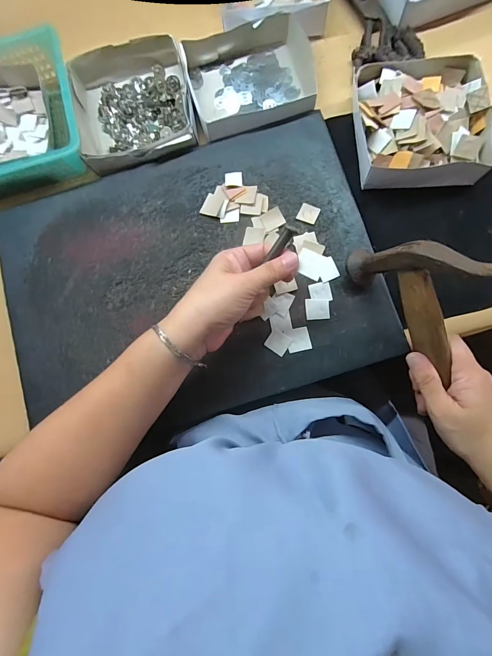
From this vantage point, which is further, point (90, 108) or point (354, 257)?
point (90, 108)

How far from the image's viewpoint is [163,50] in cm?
41.5

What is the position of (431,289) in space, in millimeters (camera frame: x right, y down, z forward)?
(163, -34, 287)

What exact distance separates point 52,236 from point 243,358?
26.4 centimetres

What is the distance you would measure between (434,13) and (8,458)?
64.9cm

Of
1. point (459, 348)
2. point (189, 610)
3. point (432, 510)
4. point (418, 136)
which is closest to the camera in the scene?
point (189, 610)

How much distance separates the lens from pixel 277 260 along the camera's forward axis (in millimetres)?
285

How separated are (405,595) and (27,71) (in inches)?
23.42

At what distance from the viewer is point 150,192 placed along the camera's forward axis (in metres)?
0.380

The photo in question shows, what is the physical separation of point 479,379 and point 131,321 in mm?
344

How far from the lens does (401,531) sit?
158 millimetres

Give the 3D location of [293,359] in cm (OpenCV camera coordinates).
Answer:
(5.0, 3.3, 34.0)

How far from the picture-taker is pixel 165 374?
268 mm

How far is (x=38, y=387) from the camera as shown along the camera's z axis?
35.4 centimetres

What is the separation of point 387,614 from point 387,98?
1.450ft

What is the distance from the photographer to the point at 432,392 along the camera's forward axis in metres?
0.303

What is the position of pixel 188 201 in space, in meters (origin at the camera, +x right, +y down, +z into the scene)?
(-0.065, -0.144, 0.373)

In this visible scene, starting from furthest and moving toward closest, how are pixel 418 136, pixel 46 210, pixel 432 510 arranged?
pixel 46 210
pixel 418 136
pixel 432 510

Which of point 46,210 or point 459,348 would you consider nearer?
point 459,348

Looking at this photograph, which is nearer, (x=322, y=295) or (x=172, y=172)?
(x=322, y=295)

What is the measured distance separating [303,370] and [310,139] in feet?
0.853

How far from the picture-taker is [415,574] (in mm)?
130

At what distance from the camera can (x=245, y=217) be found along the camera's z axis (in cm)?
36.3
